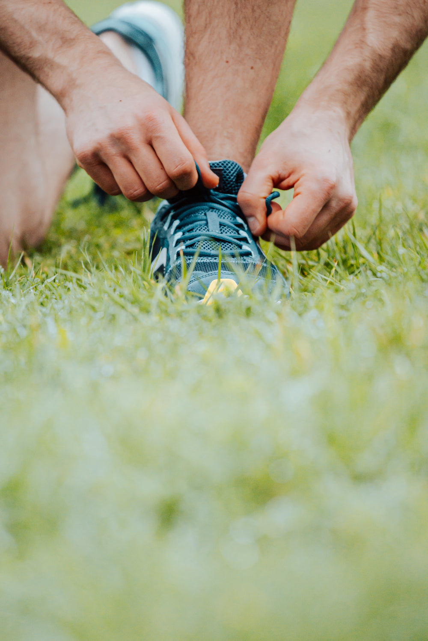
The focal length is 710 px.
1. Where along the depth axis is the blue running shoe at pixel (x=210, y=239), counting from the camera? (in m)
I'd say 0.640 m.
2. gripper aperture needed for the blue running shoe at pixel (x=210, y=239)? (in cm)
I'd estimate 10.5 cm.
